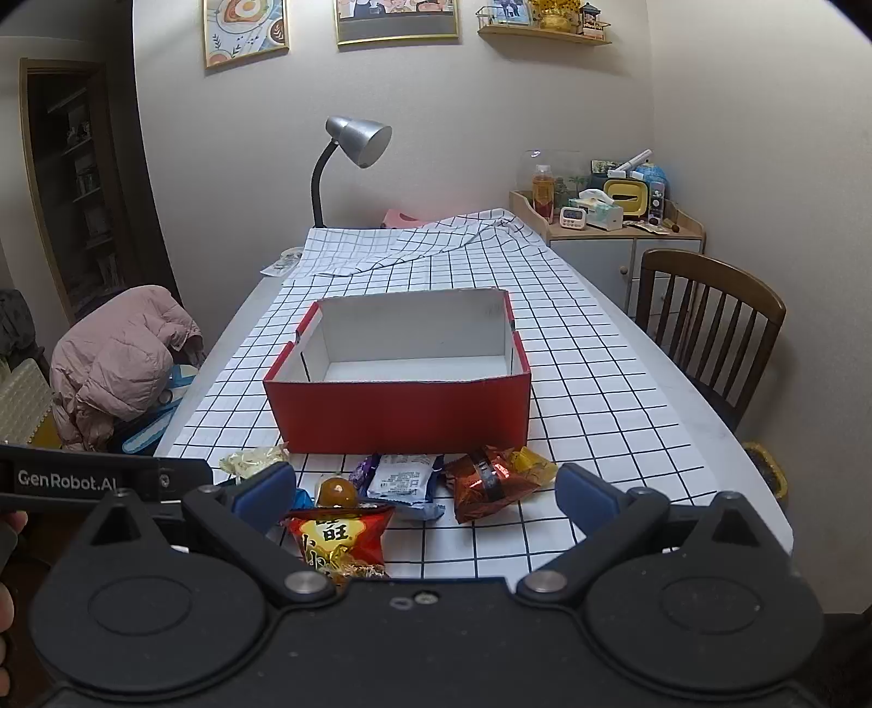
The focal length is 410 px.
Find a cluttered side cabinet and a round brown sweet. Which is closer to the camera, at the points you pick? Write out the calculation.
Cluttered side cabinet: at (595, 261), depth ≈ 109.9 cm
Round brown sweet: at (337, 493), depth ≈ 37.9 cm
Compare the depths: 37.9 < 109.9
Closer: round brown sweet
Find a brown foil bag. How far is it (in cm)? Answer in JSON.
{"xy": [493, 481], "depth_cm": 35.0}
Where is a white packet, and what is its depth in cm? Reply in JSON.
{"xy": [403, 480], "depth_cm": 40.6}
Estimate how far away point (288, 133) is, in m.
1.099
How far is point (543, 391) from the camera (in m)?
0.533
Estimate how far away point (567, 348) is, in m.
0.617
